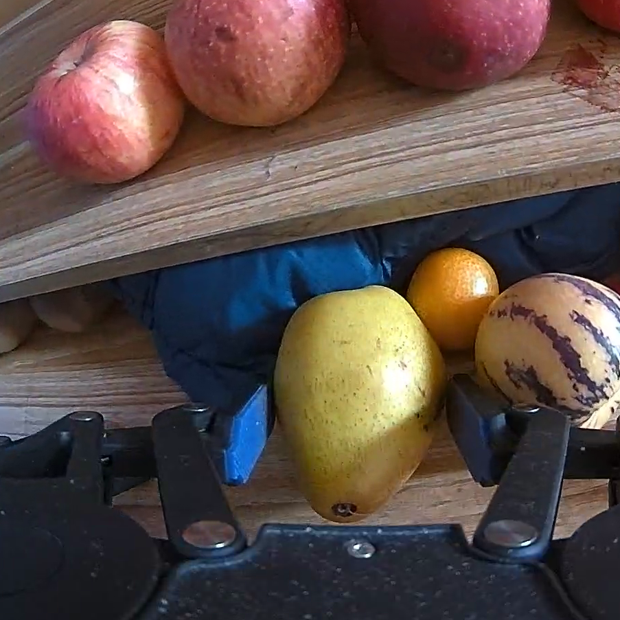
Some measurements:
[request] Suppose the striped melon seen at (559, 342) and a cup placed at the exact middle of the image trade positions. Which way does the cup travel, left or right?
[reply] right
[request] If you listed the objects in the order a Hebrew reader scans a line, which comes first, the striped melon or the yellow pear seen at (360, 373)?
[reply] the striped melon
